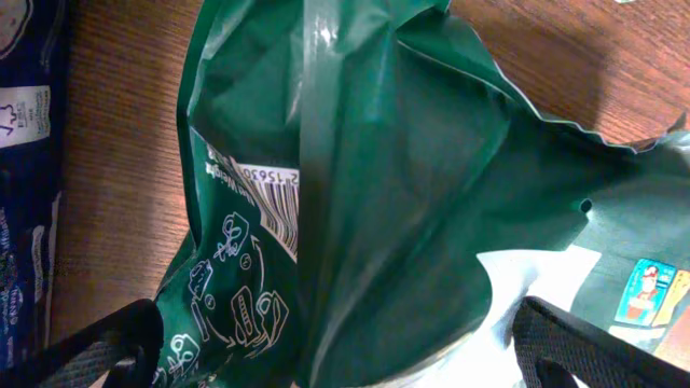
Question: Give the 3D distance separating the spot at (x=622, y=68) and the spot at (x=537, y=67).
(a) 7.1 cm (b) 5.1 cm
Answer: b

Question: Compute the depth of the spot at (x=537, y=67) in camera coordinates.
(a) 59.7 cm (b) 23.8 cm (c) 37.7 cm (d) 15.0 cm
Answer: d

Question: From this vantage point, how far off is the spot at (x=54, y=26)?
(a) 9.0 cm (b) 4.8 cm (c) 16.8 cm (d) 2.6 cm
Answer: a

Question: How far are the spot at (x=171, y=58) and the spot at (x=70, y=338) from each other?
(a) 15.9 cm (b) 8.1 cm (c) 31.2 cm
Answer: b

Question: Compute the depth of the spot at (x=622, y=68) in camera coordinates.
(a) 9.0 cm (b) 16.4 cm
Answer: b

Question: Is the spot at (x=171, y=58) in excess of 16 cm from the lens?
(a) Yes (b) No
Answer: b

